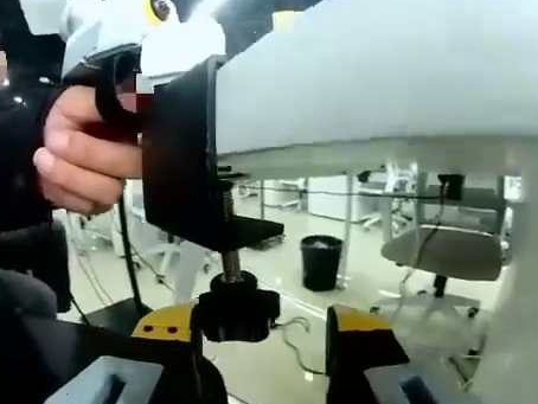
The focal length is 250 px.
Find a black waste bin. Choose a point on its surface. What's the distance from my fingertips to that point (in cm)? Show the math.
Where the fingertips would meet: at (287, 288), depth ≈ 12.8 cm
Black waste bin: at (320, 250), depth ≈ 130.3 cm
Forward = object depth − fingertip depth = 130.3 − 12.8 = 117.5 cm
Right of the fingertips ≈ 27.9 cm
Down from the fingertips ≈ 29.5 cm
Total distance = √(forward² + right² + down²) = √(117.5² + 27.9² + 29.5²) = 124.3 cm
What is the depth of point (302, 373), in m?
0.697
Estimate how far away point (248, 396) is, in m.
0.597
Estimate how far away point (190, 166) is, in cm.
7.0
